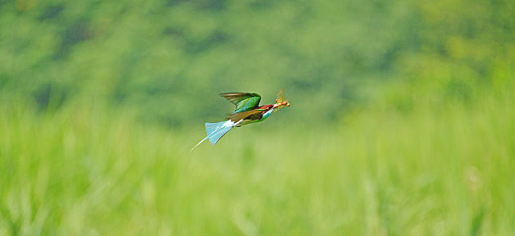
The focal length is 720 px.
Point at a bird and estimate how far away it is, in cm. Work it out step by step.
Position in the image: (242, 114)
Edges: (190, 150), (283, 90)
Apparent size = sqrt((283 - 190)^2 + (150 - 90)^2) = 111 px
Actual size: about 26.5 cm
Distance from the camera = focal length * actual size / apparent size = 720 * 26.5 / 111 = 171.9 cm
